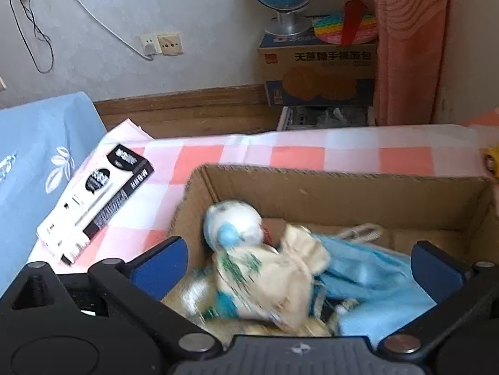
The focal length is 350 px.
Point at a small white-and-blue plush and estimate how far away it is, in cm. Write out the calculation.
Pixel: (233, 221)
Endpoints: (202, 228), (262, 219)
Size in the image = sqrt((262 - 202)^2 + (228 - 219)^2) = 61 px
True size ≈ 4.7 cm
Depth = focal length * true size / size in the image = 350 * 4.7 / 61 = 27.0 cm
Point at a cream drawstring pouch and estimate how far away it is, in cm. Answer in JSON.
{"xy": [266, 280], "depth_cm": 20.8}
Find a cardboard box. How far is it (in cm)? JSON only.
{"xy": [340, 179], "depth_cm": 25.4}
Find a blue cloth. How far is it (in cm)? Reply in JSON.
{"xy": [368, 277], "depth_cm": 21.0}
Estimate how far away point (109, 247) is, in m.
0.315
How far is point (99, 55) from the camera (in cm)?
123.8
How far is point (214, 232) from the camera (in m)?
0.249
